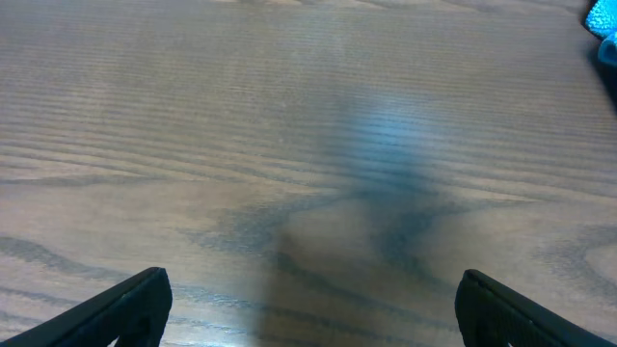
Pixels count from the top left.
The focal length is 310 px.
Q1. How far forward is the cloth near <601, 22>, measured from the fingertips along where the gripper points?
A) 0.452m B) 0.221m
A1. B)

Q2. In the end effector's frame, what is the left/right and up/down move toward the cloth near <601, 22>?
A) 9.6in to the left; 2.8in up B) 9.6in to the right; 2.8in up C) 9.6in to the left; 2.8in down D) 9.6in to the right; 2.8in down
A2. B)

